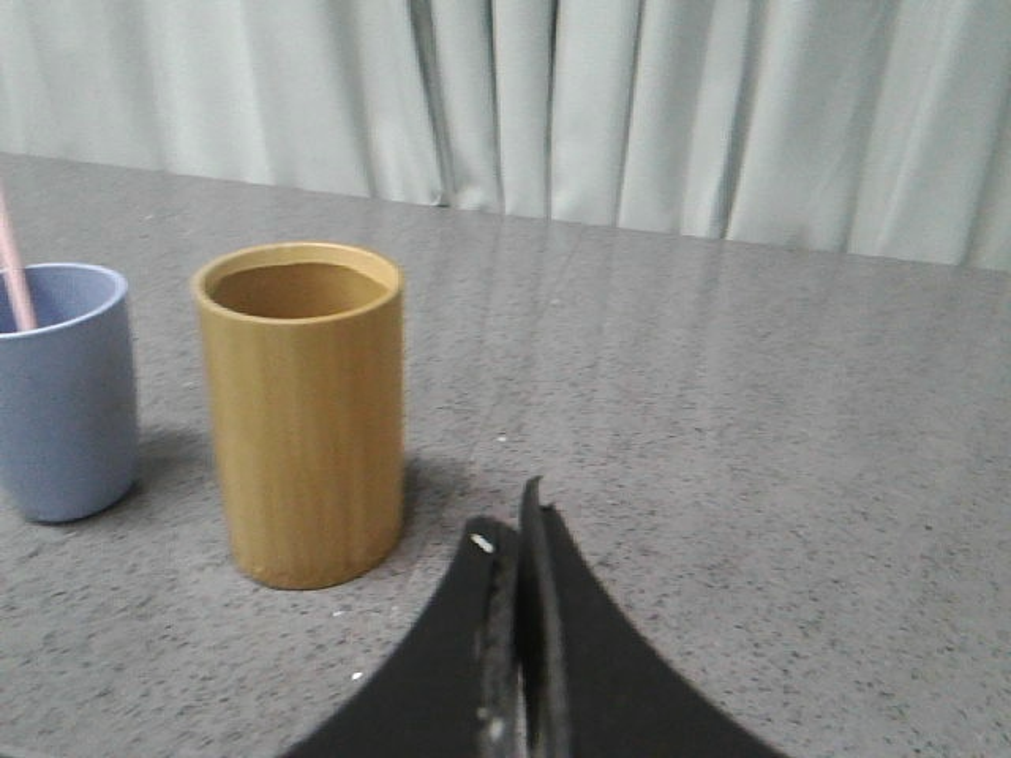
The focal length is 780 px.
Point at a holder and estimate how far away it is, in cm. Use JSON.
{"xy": [302, 416], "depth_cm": 29.9}
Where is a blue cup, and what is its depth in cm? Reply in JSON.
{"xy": [59, 392], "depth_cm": 33.3}
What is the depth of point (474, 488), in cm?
40.5
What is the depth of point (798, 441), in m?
0.456
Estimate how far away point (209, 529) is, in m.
0.370
